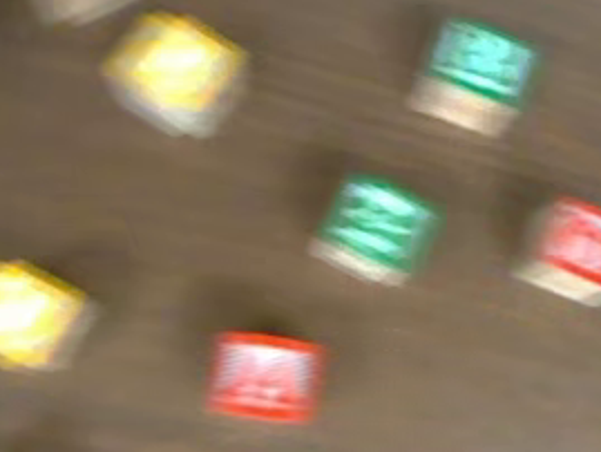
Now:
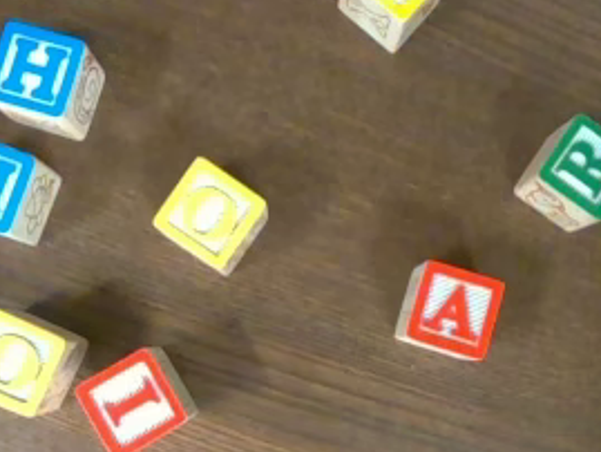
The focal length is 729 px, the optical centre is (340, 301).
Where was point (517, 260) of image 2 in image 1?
[334, 319]
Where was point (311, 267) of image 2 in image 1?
[132, 352]
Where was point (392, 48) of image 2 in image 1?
[195, 134]
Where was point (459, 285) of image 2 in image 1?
[274, 352]
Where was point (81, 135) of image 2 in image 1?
out of view
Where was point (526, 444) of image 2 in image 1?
out of view
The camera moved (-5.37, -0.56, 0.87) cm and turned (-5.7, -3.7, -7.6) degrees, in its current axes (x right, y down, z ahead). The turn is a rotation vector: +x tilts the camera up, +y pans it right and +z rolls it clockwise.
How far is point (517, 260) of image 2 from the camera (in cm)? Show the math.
Same point in image 1: (334, 319)
Lens distortion: small
Without the rotation = (334, 319) rotated by (5.7, 3.7, 7.6) degrees = (384, 249)
Parallax in x = 384 - 517 = -133 px
Pixels from centre = 384 - 340 = 44 px
Depth = (focal length * move right - pixels from centre * move ahead) / parallax = (729 * (-5.37) - 44 * 0.87) / (-133) = (-3914.73 - 38.28) / (-133) = -3953.01 / (-133) = 29.7 cm
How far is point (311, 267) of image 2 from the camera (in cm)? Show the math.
Same point in image 1: (132, 352)
Lens distortion: small
Without the rotation = (132, 352) rotated by (5.7, 3.7, 7.6) degrees = (182, 255)
Parallax in x = 182 - 311 = -129 px
Pixels from centre = 182 - 340 = -158 px
Depth = (focal length * move right - pixels from centre * move ahead) / parallax = (729 * (-5.37) - (-158) * 0.87) / (-129) = (-3914.73 - (-137.46)) / (-129) = -3777.27 / (-129) = 29.3 cm
